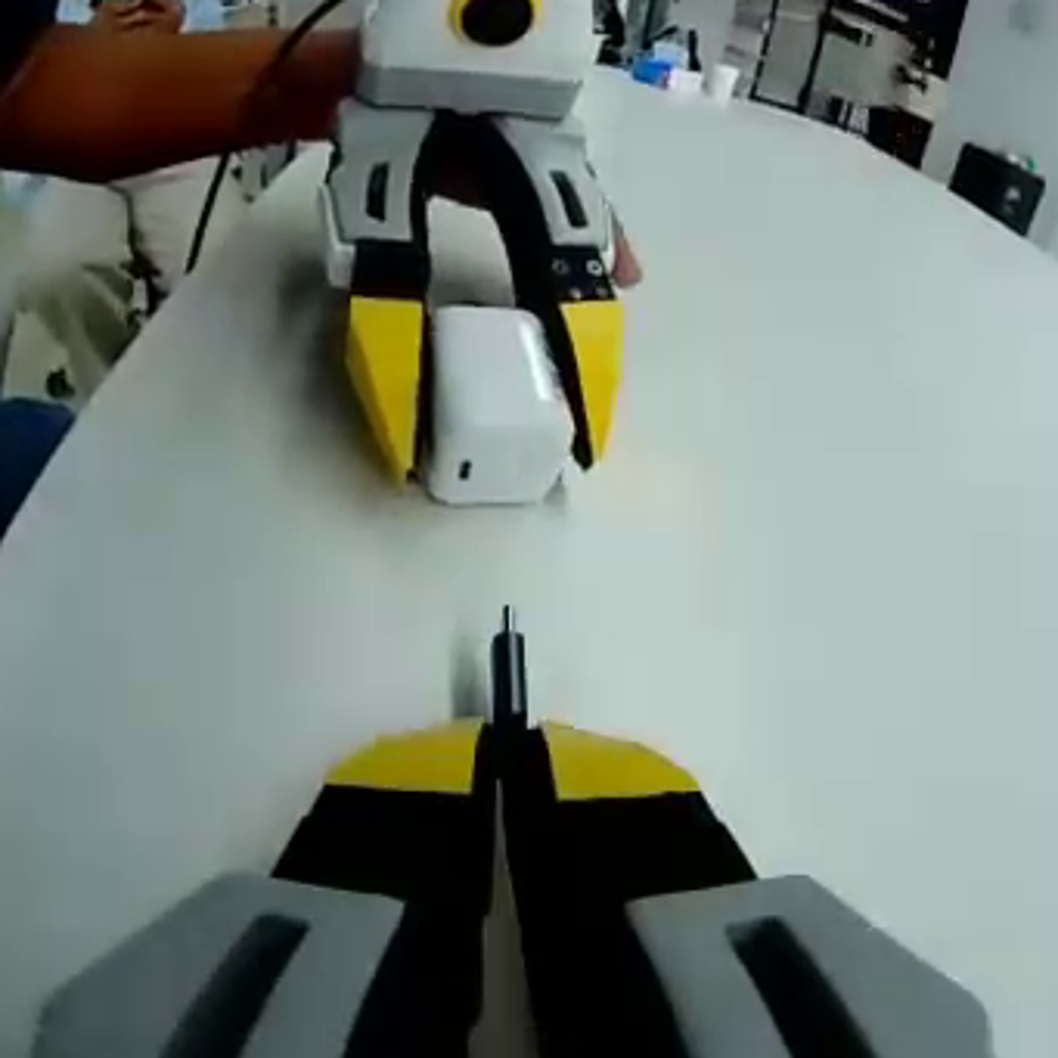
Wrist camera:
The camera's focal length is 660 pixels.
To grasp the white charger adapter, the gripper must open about 4 centimetres.
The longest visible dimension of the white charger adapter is 6 centimetres.
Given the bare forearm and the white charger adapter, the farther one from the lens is the bare forearm.
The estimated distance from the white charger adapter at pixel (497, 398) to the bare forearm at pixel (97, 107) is 27 centimetres.
